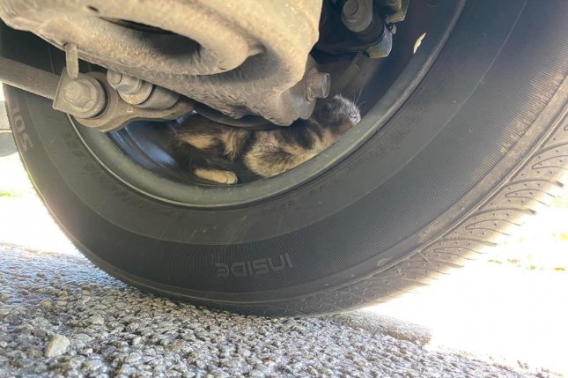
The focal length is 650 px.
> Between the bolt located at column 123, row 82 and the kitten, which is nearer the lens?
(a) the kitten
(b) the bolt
(b)
